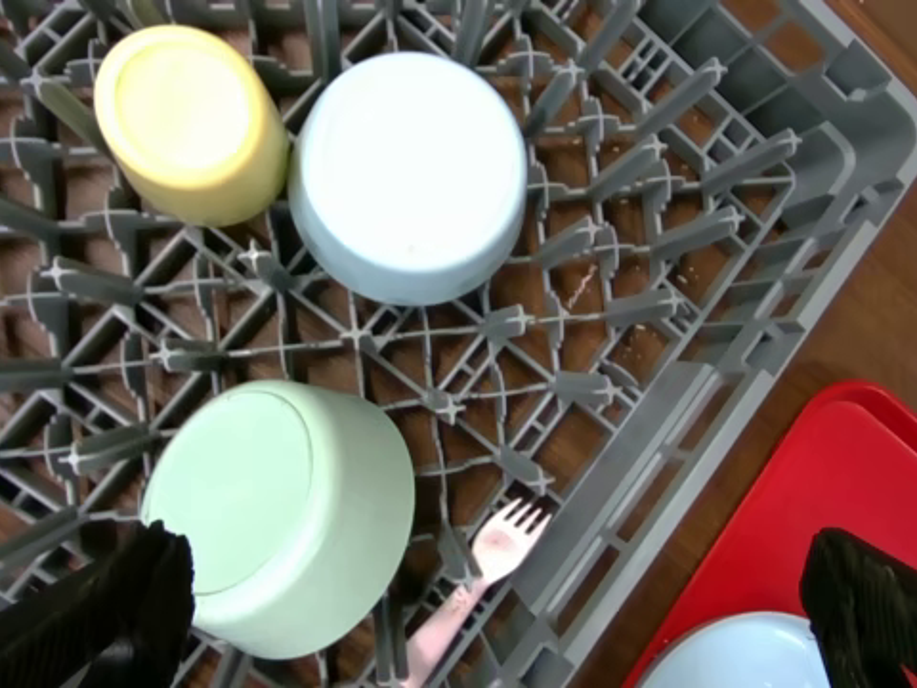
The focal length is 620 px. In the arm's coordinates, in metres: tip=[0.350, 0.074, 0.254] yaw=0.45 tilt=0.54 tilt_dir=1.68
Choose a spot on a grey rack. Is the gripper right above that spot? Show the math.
Grey rack: pixel (728, 132)
Where the gripper would land: (410, 442)
Offset right in the picture ≈ 0.199 m
Offset up in the picture ≈ 0.185 m
Picture right, in the arm's axes = (cos(yaw), sin(yaw)) = (cos(0.45), sin(0.45)) = (0.900, 0.435)
Picture up, in the arm's axes = (-sin(yaw), cos(yaw)) = (-0.435, 0.900)
Move = offset right · picture right + offset up · picture up = 0.199 · (0.900, 0.435) + 0.185 · (-0.435, 0.900) = (0.099, 0.253) m
Target = tip + move = (0.350, 0.074) + (0.099, 0.253) = (0.449, 0.327) m
Distance to move = √(0.099² + 0.253²) = 0.272 m
Lined up (within 0.02 m)? 0.272 ≥ 0.02, so no
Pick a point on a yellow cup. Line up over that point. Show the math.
Yellow cup: pixel (184, 107)
Where the gripper would land: (410, 442)
Offset right in the picture ≈ -0.086 m
Offset up in the picture ≈ 0.124 m
Picture right, in the arm's axes = (cos(yaw), sin(yaw)) = (cos(0.45), sin(0.45)) = (0.900, 0.435)
Picture up, in the arm's axes = (-sin(yaw), cos(yaw)) = (-0.435, 0.900)
Move = offset right · picture right + offset up · picture up = -0.086 · (0.900, 0.435) + 0.124 · (-0.435, 0.900) = (-0.131, 0.074) m
Target = tip + move = (0.350, 0.074) + (-0.131, 0.074) = (0.219, 0.148) m
Distance to move = √((-0.131)² + 0.074²) = 0.150 m
Already lined up (within 0.02 m)? 0.150 ≥ 0.02, so no
